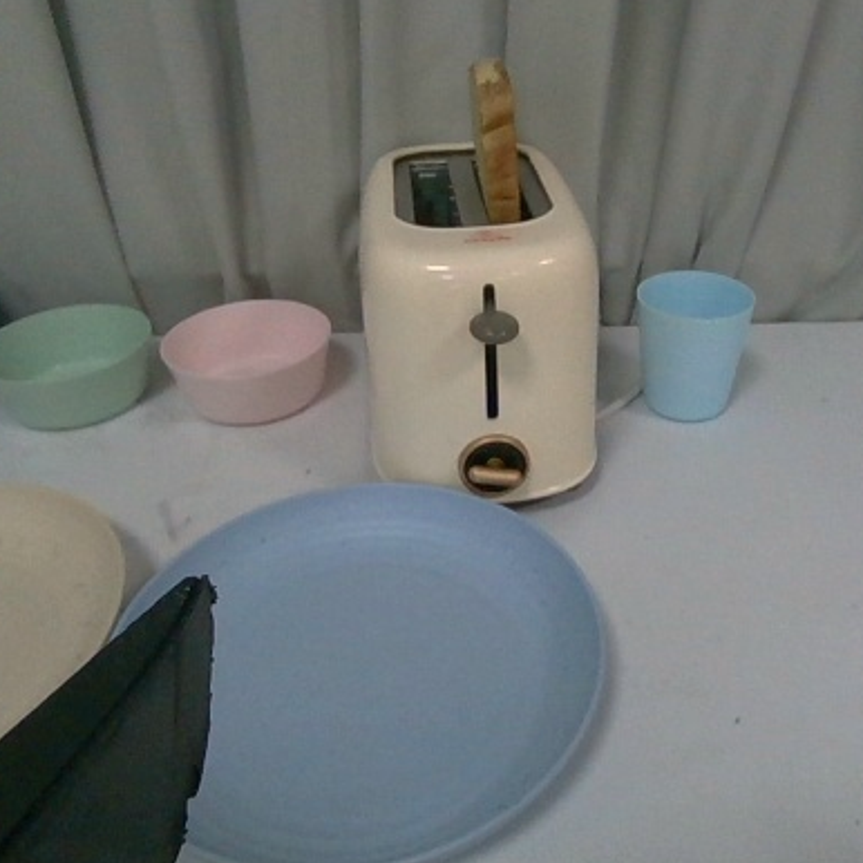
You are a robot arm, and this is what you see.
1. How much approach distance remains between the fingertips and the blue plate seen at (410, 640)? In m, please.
Approx. 0.245 metres.
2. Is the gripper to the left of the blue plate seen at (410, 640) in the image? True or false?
False.
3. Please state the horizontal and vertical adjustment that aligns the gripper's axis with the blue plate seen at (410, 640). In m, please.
Left: 0.038 metres, then down: 0.265 metres.
